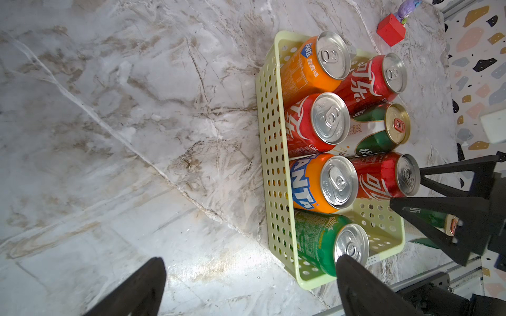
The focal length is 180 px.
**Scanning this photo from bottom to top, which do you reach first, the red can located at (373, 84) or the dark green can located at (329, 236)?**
the dark green can

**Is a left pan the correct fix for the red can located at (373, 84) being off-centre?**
no

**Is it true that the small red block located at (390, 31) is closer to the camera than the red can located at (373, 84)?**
no

